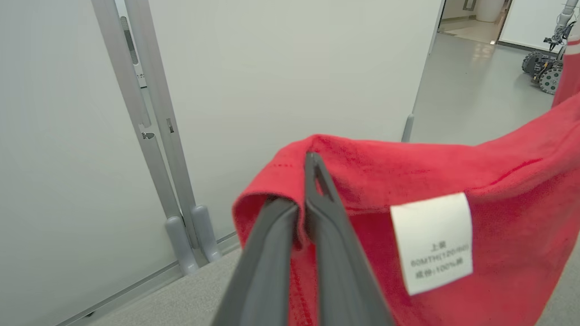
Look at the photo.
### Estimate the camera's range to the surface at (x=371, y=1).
73.2cm.

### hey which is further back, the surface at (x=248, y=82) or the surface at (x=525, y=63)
The surface at (x=525, y=63), I'd say.

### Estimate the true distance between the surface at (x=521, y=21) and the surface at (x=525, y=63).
They're about 107.0cm apart.

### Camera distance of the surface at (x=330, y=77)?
Approximately 78.3cm.

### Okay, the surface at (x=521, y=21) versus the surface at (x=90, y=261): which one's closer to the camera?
That's the surface at (x=90, y=261).

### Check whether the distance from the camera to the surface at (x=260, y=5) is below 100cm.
yep

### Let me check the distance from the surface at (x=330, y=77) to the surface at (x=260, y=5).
Roughly 30.0cm in a straight line.

